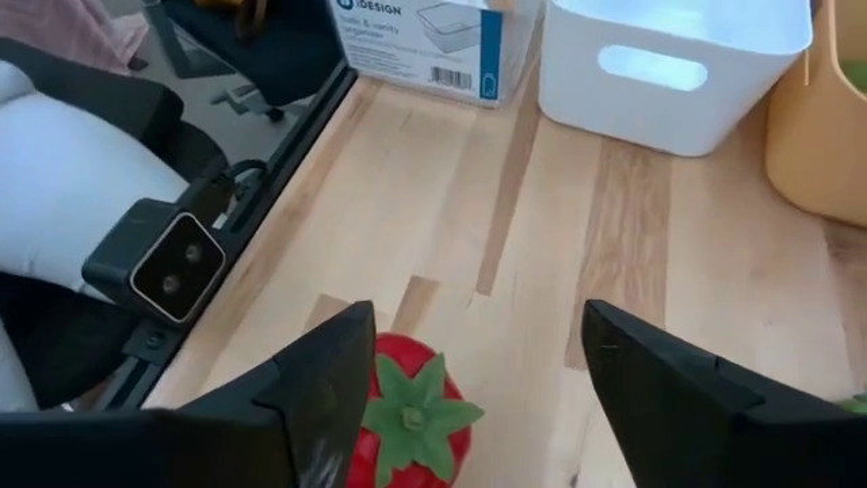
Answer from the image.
Prompt: gripper to the red tomato: go left or go right?
Response: left

Prompt: Find how much the white basket seen at [660, 68] is above or below the end effector axis, per the wrist camera. (in cm)
Response: up 6.4 centimeters

Prompt: State the lateral offset of the white basket seen at [660, 68] with respect to the gripper tips. (in cm)
Response: right 11.4 centimeters

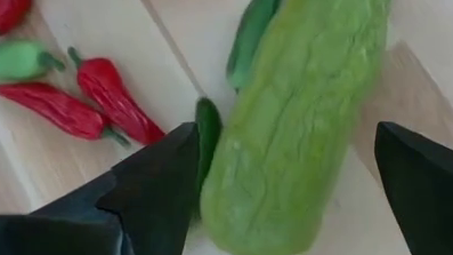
Prompt: gripper to the red chilli seen at [102, 85]: go left or go right?
Response: left

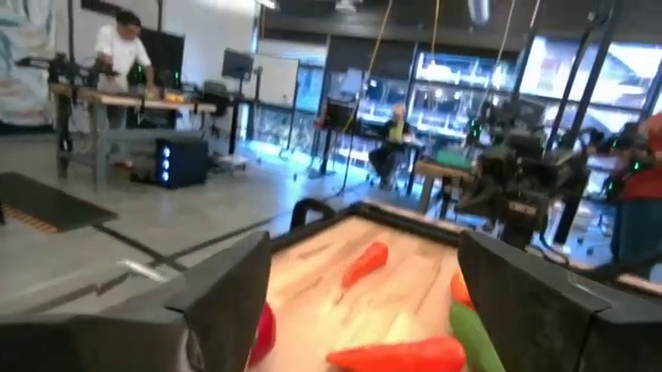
Prompt: gripper to the light green cucumber: go left or go right?
Response: right

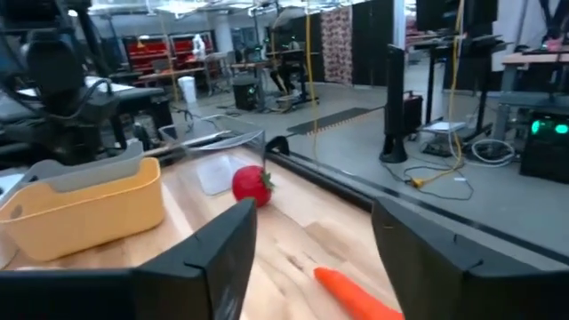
Prompt: gripper to the yellow basket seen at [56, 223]: go left or go right?
Response: left

